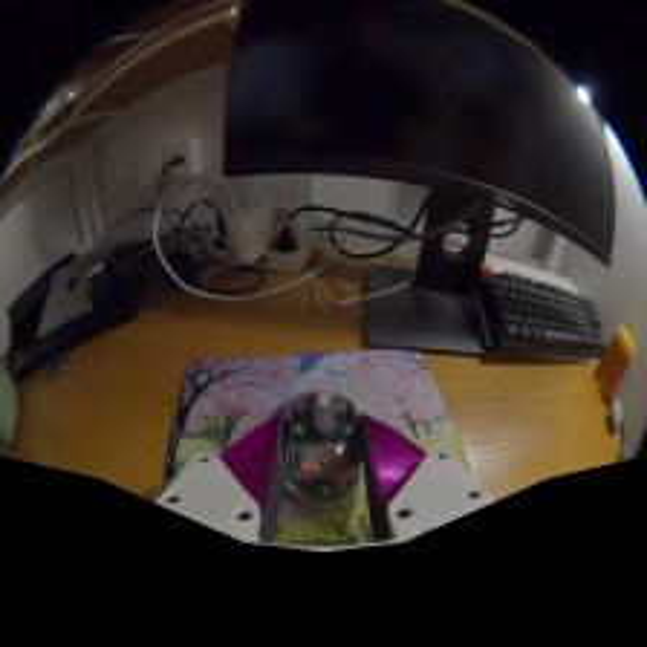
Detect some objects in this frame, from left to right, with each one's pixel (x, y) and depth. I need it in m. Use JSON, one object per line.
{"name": "white wall outlet", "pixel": [148, 166], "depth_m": 0.379}
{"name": "white wall outlet", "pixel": [194, 154], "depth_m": 0.382}
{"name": "cherry blossom mouse pad", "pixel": [220, 400], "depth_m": 0.222}
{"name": "white power adapter", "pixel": [249, 232], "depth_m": 0.347}
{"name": "black cable", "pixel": [258, 272], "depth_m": 0.411}

